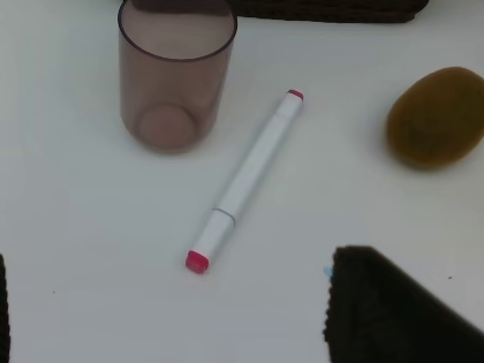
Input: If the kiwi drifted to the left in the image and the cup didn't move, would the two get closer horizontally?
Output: Yes
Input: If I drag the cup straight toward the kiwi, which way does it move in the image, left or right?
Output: Right
